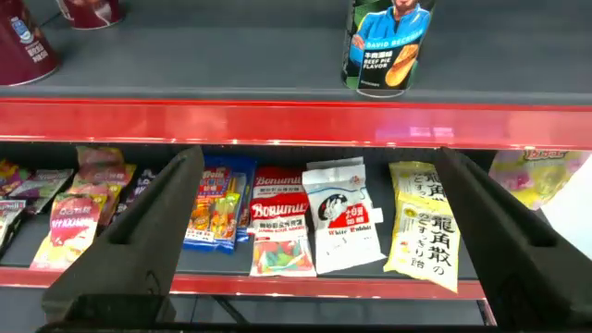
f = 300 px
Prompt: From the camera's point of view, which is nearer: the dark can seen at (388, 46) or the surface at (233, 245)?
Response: dark can seen at (388, 46)

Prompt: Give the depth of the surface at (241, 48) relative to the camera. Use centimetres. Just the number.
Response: 33.7

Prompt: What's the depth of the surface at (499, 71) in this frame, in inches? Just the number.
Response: 11.6

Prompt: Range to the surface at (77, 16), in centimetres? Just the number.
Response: 35.9

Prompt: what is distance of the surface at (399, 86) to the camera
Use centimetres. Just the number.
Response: 26.0

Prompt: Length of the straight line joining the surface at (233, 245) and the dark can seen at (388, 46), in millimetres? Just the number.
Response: 484

